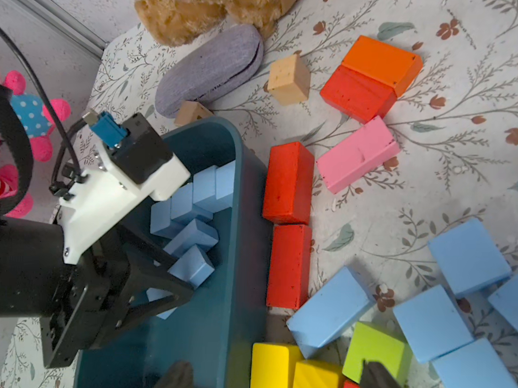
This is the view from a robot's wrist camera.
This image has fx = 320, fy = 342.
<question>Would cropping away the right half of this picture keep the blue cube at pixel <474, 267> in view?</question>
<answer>No.</answer>
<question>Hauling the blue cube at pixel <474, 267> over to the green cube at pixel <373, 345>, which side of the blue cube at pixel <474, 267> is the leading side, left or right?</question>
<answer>Left.</answer>
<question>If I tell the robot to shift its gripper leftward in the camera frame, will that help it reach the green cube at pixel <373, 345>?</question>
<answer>No.</answer>
